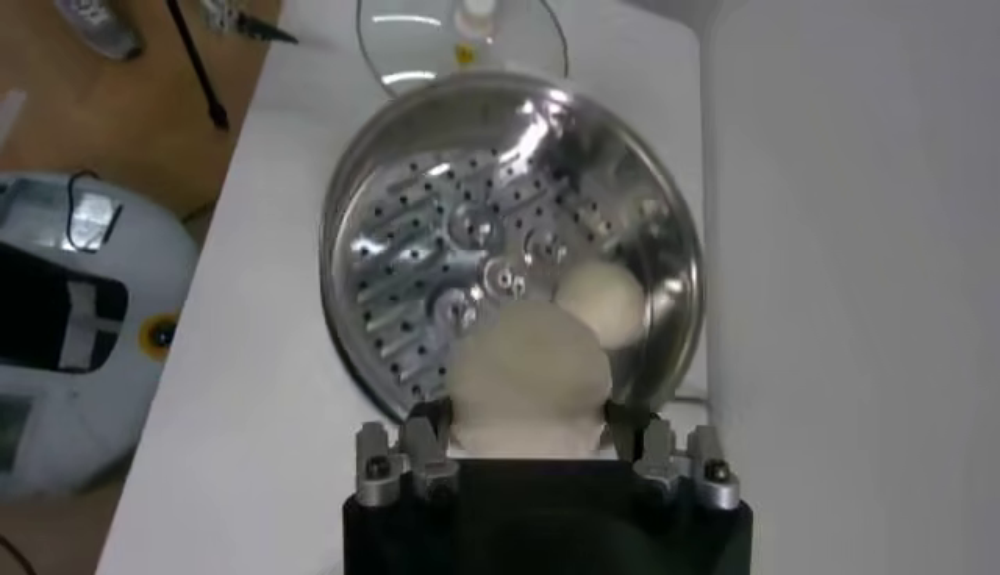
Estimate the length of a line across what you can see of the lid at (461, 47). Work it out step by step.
Physical size ≈ 28.5 cm
Edge pixels: (361, 47), (564, 47)
Size in the image = 564 − 361 = 203 px
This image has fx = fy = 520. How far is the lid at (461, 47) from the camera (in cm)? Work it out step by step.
Depth = focal length × physical size ÷ size in the image = 520 × 28.5 ÷ 203 = 73.0 cm
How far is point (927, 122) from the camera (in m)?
0.441
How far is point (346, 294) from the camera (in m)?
0.380
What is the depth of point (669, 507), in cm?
14.8
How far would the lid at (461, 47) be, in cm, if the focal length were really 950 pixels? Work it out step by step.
Depth = focal length × physical size ÷ size in the image = 950 × 28.5 ÷ 203 = 133.4 cm
